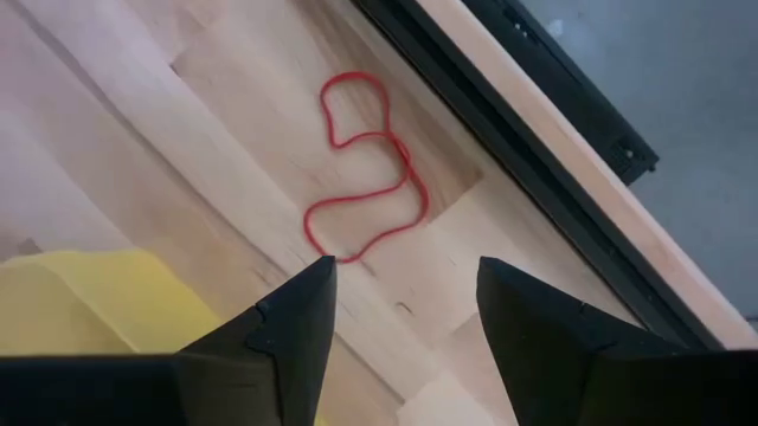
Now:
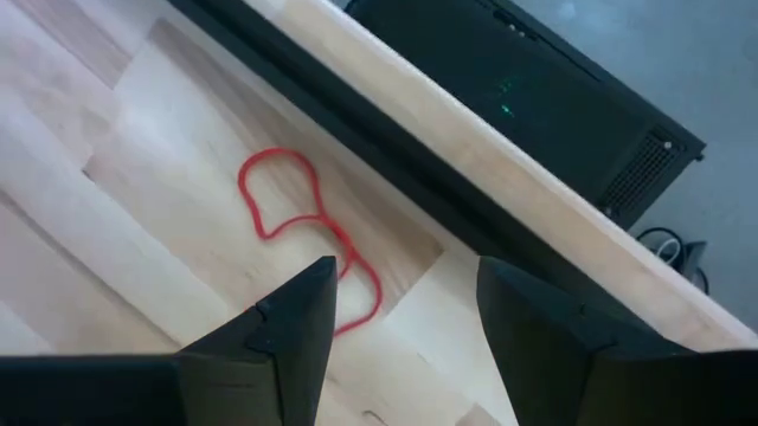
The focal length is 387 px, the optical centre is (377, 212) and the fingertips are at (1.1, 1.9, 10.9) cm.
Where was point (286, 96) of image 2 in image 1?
[381, 26]
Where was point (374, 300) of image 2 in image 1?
[419, 211]
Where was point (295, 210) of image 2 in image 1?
[365, 126]
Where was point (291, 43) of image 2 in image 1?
out of view
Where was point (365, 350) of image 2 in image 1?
[405, 250]
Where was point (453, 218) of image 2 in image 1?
[503, 146]
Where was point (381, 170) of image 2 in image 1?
[452, 100]
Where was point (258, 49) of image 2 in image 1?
out of view
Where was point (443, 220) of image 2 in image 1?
[494, 147]
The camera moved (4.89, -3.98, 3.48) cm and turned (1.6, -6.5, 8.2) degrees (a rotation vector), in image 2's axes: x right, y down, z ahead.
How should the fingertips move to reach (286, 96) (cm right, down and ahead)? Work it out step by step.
In image 1: (381, 26)
Lens distortion: small
With the camera's turn undone = (381, 26) rotated by (-1.6, 6.5, -8.2) degrees = (399, 37)
Parallax in x = 399 − 286 = 113 px
Pixels from centre = 399 − 377 = 22 px
Depth = (focal length × move right − pixels from centre × move ahead) ÷ parallax = (387 × 4.89 − 22 × 3.48) ÷ 113 = (1892.43 − 76.56) ÷ 113 = 1815.87 ÷ 113 = 16.1 cm
Right of the camera = (x − centre x) × depth ÷ focal length = (286 − 377) × 16.1 ÷ 387 = -3.8 cm
Down from the camera = (y − centre y) × depth ÷ focal length = (96 − 212) × 16.1 ÷ 387 = -4.8 cm
From the fingertips = (right, down, depth) − fingertips = (-3.8, -4.8, 16.1) − (1.1, 1.9, 10.9) = (-4.9, -6.7, 5.2) cm
Would the fingertips close on that exact spot? no
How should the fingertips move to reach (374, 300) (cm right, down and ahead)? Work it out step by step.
In image 1: (419, 211)
Lens distortion: small
With the camera's turn undone = (419, 211) rotated by (-1.6, 6.5, -8.2) degrees = (464, 213)
Parallax in x = 464 − 374 = 90 px
Pixels from centre = 464 − 377 = 87 px
Depth = (focal length × move right − pixels from centre × move ahead) ÷ parallax = (387 × 4.89 − 87 × 3.48) ÷ 90 = (1892.43 − 302.76) ÷ 90 = 1589.67 ÷ 90 = 17.7 cm
Right of the camera = (x − centre x) × depth ÷ focal length = (374 − 377) × 17.7 ÷ 387 = -0.1 cm
Down from the camera = (y − centre y) × depth ÷ focal length = (300 − 212) × 17.7 ÷ 387 = 4.0 cm
From the fingertips = (right, down, depth) − fingertips = (-0.1, 4.0, 17.7) − (1.1, 1.9, 10.9) = (-1.2, 2.1, 6.8) cm
Would the fingertips close on that exact spot? no
